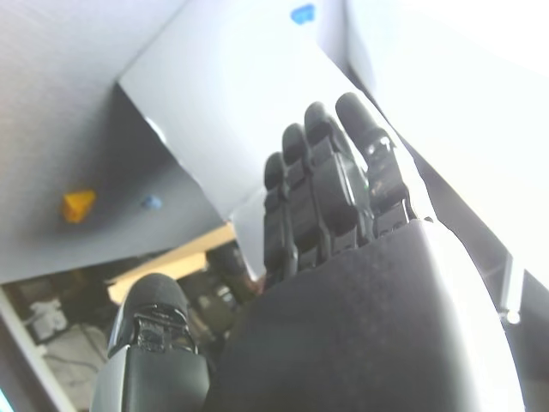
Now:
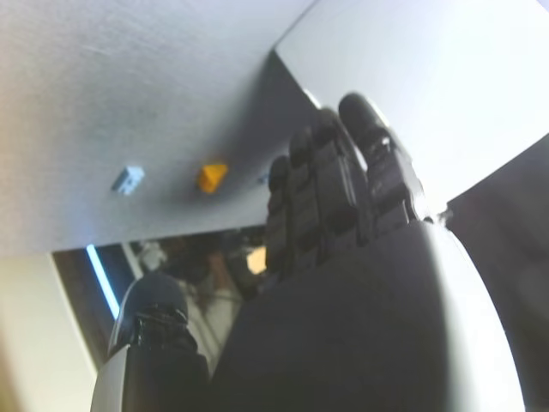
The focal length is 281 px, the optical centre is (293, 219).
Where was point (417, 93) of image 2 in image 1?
[236, 122]
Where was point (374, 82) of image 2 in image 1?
[203, 113]
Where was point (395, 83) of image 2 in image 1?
[218, 114]
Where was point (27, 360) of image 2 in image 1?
out of view
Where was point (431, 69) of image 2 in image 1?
[244, 103]
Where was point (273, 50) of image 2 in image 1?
[116, 82]
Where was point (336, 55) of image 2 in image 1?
[170, 88]
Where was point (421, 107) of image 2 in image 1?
[240, 134]
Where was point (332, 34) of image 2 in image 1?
[165, 70]
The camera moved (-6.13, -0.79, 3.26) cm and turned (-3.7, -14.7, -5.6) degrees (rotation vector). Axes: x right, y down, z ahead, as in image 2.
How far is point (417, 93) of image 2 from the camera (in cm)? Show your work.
Same point in image 1: (236, 122)
Lens distortion: small
Without the rotation = (236, 122) rotated by (3.7, 14.7, 5.6) degrees = (319, 101)
Parallax in x = 319 − 417 = -98 px
Pixels from centre = 319 − 293 = 26 px
Depth = (focal length × move right − pixels from centre × move ahead) ÷ parallax = (281 × (-6.13) − 26 × 3.26) ÷ (-98) = (-1722.53 − 84.76) ÷ (-98) = -1807.29 ÷ (-98) = 18.4 cm
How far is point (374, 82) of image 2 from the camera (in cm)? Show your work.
Same point in image 1: (203, 113)
Lens distortion: small
Without the rotation = (203, 113) rotated by (3.7, 14.7, 5.6) degrees = (288, 92)
Parallax in x = 288 − 374 = -86 px
Pixels from centre = 288 − 293 = -5 px
Depth = (focal length × move right − pixels from centre × move ahead) ÷ parallax = (281 × (-6.13) − (-5) × 3.26) ÷ (-86) = (-1722.53 − (-16.3)) ÷ (-86) = -1706.23 ÷ (-86) = 19.8 cm
